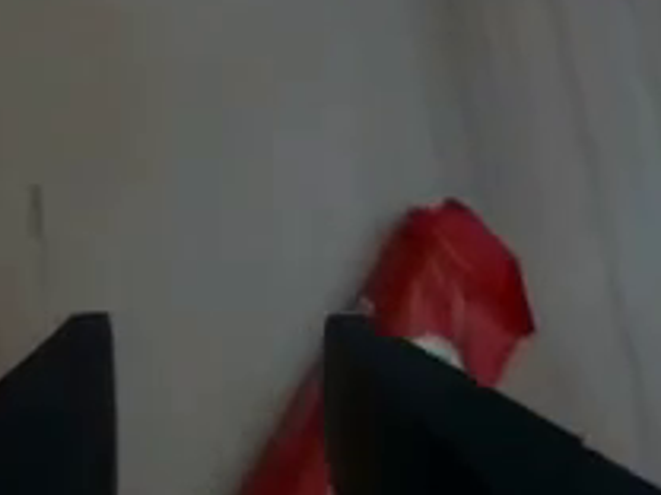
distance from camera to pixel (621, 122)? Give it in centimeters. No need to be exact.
27 centimeters

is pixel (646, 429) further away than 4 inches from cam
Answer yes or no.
yes

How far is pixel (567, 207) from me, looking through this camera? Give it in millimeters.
245 millimeters

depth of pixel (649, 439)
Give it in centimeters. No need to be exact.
25 centimeters

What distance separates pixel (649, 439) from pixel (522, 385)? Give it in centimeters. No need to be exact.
4 centimeters

